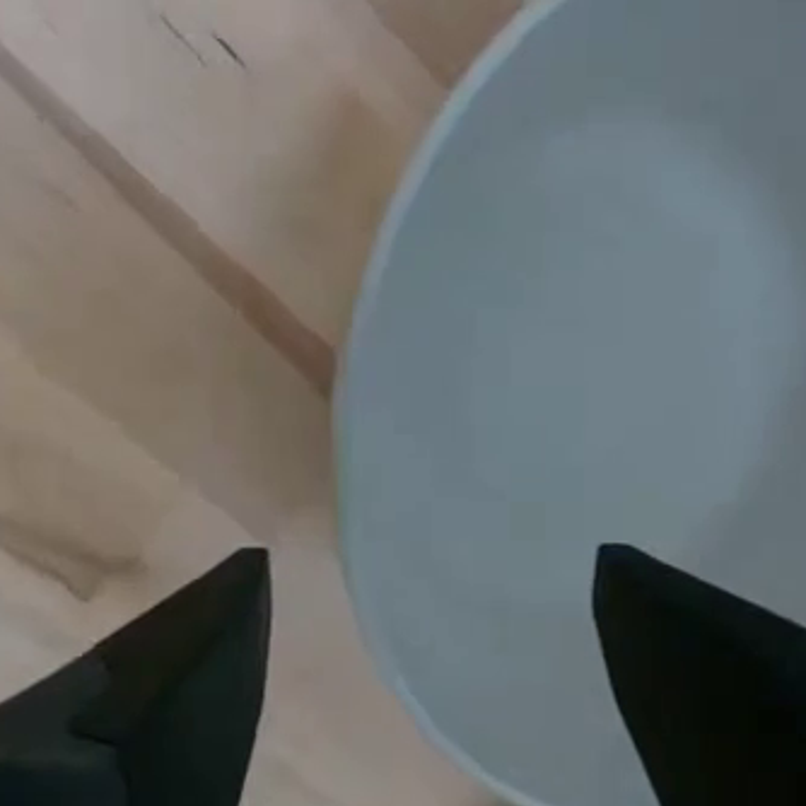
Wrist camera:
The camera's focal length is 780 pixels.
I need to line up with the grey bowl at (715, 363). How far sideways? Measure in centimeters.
8.8cm to the right, more or less.
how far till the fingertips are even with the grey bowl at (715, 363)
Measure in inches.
4.5in or so.
